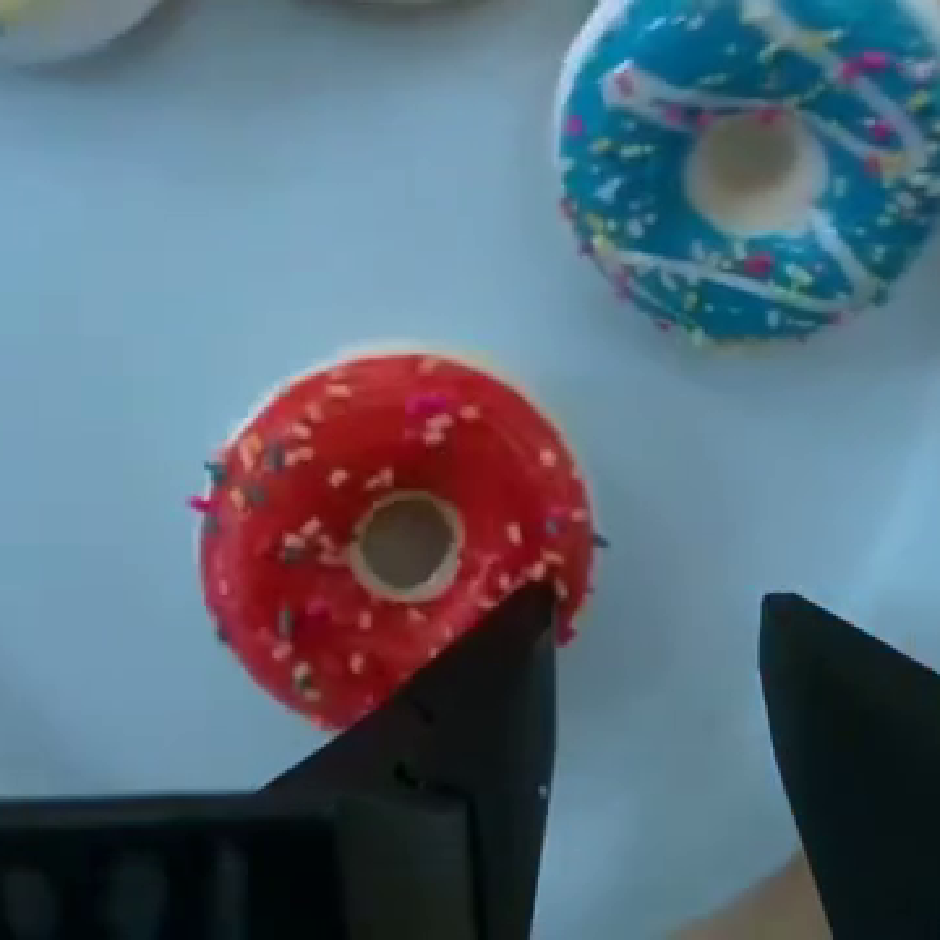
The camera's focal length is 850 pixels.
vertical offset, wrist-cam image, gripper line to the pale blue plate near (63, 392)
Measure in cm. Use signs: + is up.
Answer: +2.7
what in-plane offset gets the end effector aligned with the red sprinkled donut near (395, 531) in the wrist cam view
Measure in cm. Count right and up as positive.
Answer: -3.7, +0.9
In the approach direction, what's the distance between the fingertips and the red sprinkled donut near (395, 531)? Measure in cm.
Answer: 0.9
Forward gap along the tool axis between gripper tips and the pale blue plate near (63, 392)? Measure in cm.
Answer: 1.6
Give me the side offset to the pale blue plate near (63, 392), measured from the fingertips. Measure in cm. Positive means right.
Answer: -8.3
